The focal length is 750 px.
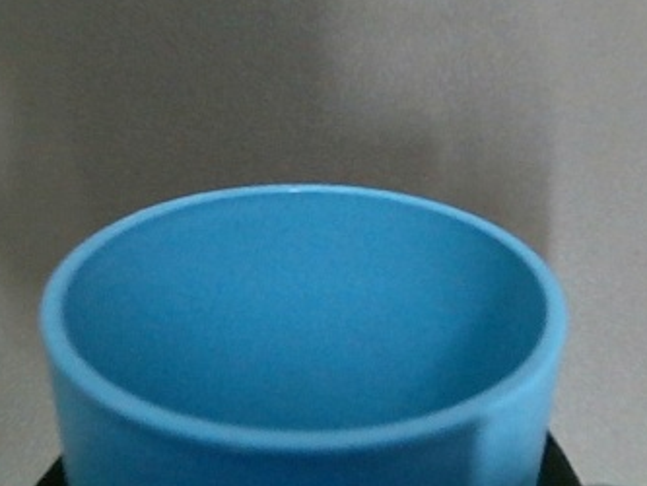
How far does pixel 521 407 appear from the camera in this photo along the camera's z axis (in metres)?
0.101

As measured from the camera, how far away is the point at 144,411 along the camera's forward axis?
0.305ft

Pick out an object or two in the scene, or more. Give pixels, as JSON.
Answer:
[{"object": "cup", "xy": [306, 424]}]

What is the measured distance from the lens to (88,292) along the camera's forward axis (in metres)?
0.127

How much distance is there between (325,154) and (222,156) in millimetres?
23

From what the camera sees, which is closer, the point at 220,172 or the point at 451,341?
the point at 451,341

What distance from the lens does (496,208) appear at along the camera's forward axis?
16.4 centimetres

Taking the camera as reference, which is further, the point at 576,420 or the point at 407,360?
the point at 576,420

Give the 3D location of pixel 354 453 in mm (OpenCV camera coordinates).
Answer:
(4, 24, 89)

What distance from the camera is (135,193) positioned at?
167 mm

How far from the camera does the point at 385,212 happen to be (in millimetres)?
144

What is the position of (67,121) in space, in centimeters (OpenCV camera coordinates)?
(-5.5, -2.6, 16.3)

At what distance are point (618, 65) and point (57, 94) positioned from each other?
0.122 m

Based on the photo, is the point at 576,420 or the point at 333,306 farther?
the point at 576,420

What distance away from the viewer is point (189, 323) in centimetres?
14.7

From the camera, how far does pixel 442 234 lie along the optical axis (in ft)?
0.461

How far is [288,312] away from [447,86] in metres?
0.058

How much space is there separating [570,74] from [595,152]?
0.059 feet
